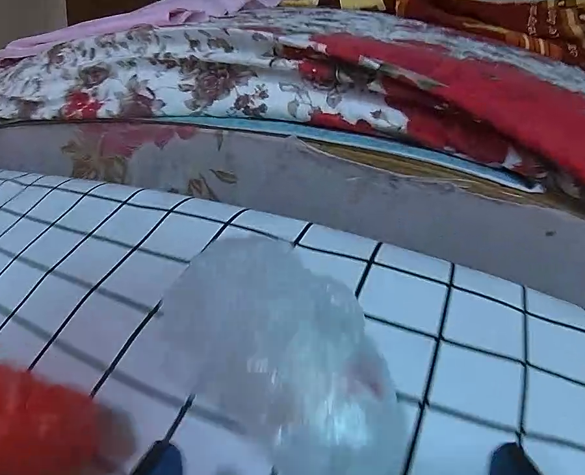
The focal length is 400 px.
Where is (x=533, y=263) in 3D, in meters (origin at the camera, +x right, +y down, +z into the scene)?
(0.166, 0.011, 0.242)

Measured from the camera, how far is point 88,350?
0.172 meters

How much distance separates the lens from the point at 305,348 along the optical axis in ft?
0.356

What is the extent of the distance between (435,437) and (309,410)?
6.5cm

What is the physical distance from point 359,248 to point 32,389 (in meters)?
0.181

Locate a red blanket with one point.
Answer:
[493,99]

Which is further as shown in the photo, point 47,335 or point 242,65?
point 242,65

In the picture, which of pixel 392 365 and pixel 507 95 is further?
pixel 507 95

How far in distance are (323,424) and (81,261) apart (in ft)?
0.633

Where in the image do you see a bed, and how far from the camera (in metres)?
(395, 189), 0.266 metres

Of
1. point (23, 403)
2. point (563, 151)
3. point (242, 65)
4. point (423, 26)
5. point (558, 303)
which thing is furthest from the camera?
point (423, 26)

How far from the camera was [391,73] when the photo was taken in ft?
0.788

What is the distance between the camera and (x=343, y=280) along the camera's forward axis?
0.206 meters

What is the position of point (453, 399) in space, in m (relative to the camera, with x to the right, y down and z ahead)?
(0.068, 0.066, 0.147)

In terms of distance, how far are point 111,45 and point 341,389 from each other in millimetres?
395

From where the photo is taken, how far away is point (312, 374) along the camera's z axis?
0.107 meters

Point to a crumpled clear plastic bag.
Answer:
(291, 352)

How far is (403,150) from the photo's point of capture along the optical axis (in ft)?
0.855

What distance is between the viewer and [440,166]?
25.3cm

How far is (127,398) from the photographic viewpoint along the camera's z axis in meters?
0.151
